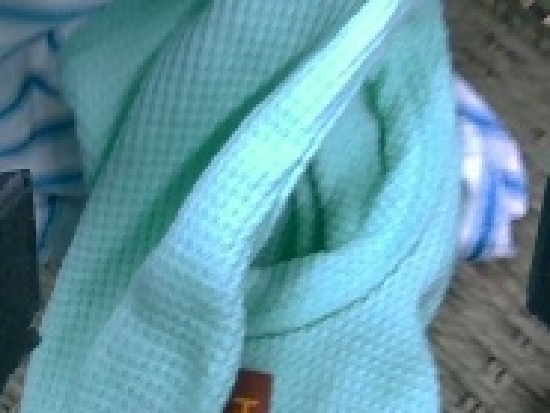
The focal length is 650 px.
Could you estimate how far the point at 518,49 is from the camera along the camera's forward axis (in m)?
0.183

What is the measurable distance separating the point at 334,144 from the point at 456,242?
36mm

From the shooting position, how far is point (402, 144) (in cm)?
15.4

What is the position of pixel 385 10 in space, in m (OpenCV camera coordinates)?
(0.020, -0.037, 0.120)

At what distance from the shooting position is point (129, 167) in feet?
0.443

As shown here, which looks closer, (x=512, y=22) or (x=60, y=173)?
(x=60, y=173)

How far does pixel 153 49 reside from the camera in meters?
0.131

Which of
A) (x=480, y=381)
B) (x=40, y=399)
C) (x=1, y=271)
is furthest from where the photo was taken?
(x=480, y=381)

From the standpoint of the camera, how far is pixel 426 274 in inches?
5.77

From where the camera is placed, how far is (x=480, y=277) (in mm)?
175

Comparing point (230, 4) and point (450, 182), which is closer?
point (230, 4)

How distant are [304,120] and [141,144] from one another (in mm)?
36

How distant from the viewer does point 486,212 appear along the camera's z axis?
0.509ft

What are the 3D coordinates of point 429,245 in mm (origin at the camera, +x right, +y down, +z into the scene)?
(34, 8, 148)

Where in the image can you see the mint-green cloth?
[266,257]

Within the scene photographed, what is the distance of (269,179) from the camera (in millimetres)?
119

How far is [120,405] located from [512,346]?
0.102 meters

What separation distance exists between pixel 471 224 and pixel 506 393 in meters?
0.047
